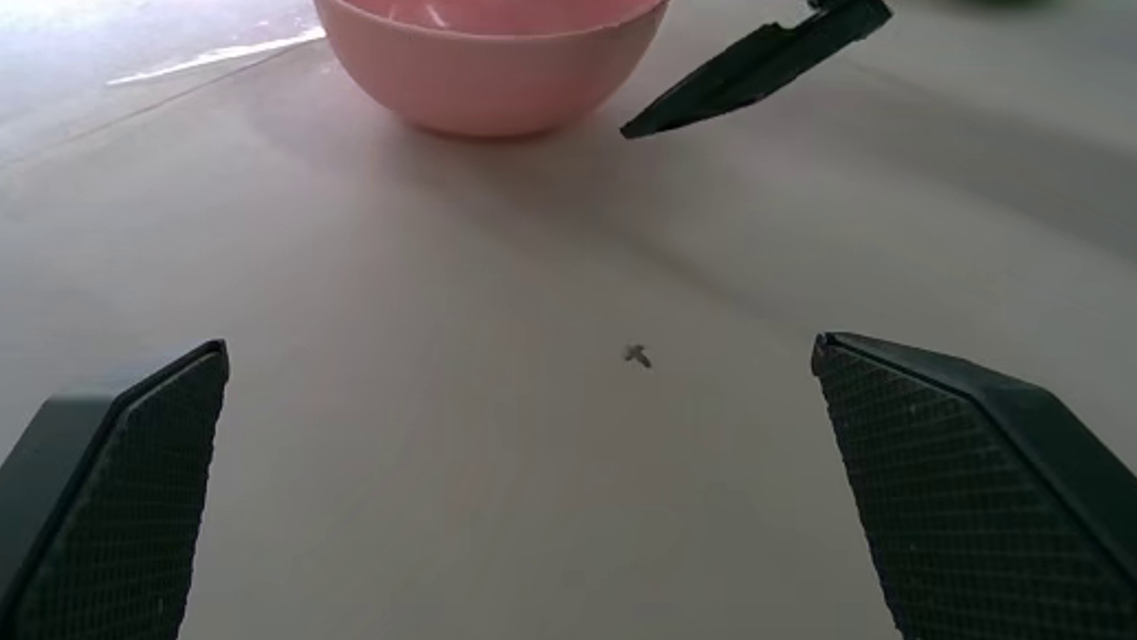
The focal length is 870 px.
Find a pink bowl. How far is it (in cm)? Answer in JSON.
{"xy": [412, 34], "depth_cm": 27.2}
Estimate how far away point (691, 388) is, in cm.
22.4
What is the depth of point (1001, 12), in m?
0.407
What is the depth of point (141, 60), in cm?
36.1
